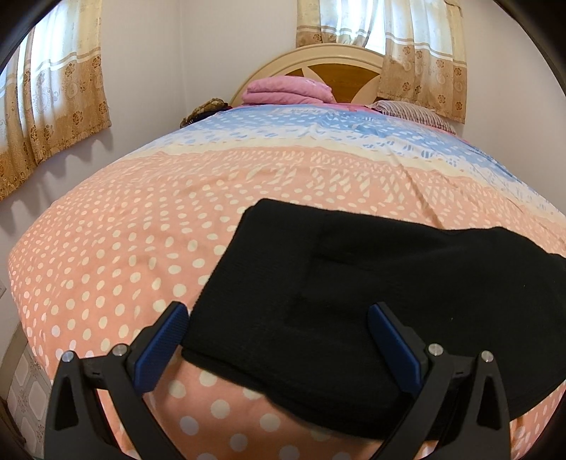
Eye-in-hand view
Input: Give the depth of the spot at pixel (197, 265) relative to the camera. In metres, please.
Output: The spot at pixel (197, 265) is at a depth of 0.148 metres.
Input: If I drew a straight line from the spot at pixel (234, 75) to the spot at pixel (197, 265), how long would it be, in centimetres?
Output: The estimated distance from the spot at pixel (197, 265) to the spot at pixel (234, 75) is 202.1 centimetres.
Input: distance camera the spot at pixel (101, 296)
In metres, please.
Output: The z-distance from the camera to the spot at pixel (101, 296) is 0.125 metres.
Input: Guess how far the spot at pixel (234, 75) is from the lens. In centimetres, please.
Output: Seen from the camera, the spot at pixel (234, 75) lies at a depth of 147.9 centimetres.
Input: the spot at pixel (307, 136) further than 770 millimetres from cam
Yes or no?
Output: No.
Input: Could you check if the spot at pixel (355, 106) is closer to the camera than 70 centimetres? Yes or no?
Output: No.
